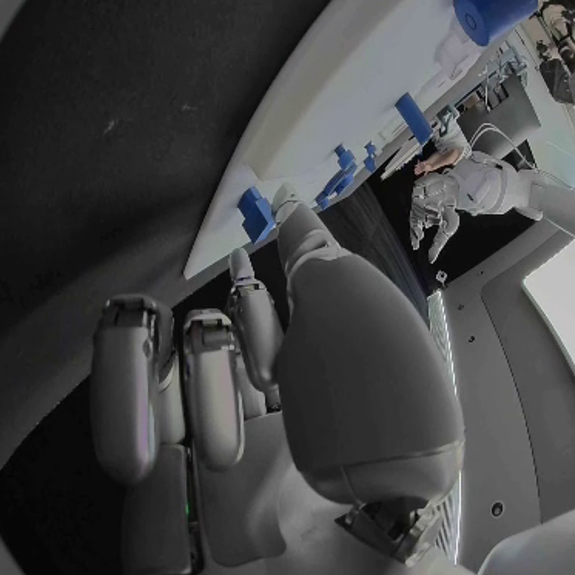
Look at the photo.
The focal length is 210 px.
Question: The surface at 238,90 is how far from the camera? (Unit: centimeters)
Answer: 6.6 centimeters

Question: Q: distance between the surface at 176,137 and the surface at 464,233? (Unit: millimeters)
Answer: 3485 millimeters

